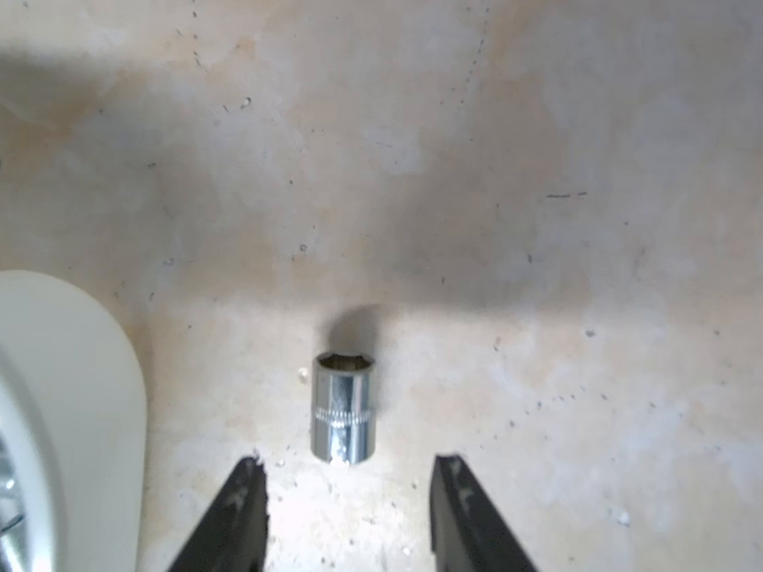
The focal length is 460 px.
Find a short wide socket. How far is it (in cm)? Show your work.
Position in the image: (340, 374)
Endpoints: (311, 408), (373, 408)
Span in the image = 373 - 311 = 62 px
True span ≈ 1.8 cm
Depth = focal length × true span / span in the image = 460 × 1.8 / 62 = 13.4 cm
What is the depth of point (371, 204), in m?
0.15
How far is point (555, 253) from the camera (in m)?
0.14
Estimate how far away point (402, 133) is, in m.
0.15
